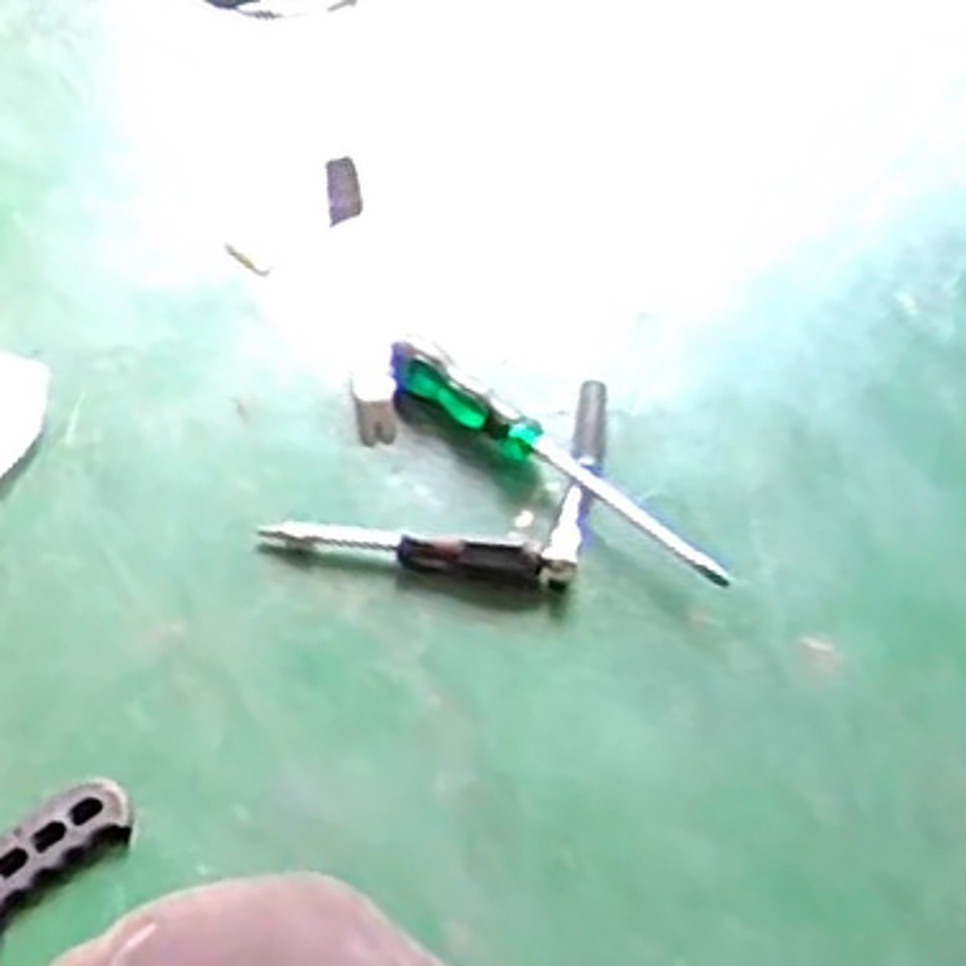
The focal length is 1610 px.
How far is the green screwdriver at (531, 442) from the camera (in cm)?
101.0
